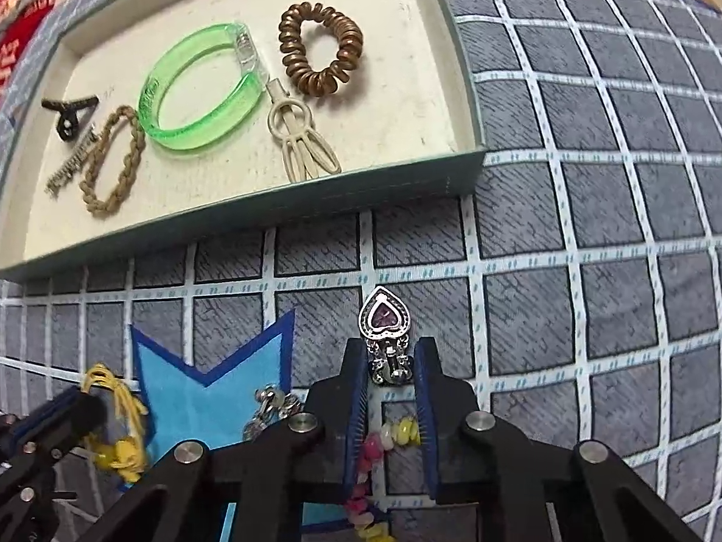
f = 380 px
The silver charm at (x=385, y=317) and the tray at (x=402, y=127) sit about 3.1 inches from each other.
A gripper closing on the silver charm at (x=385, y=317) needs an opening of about 0.6 inches.
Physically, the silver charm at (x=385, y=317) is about 1.4 inches in length.
